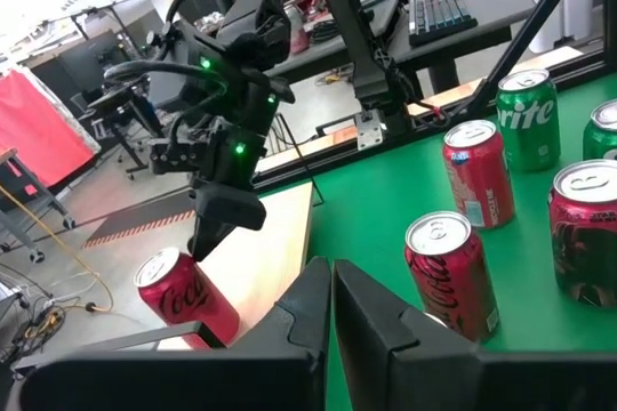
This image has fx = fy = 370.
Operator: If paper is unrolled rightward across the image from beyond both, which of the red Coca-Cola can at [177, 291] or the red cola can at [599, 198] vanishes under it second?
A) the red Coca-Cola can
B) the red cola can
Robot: B)
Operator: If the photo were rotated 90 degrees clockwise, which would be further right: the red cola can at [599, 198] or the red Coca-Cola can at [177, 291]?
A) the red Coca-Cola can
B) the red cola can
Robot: B)
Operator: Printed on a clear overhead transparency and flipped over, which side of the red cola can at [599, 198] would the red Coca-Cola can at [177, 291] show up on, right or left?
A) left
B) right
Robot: B)
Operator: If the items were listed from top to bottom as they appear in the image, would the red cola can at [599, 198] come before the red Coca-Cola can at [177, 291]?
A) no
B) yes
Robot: B)
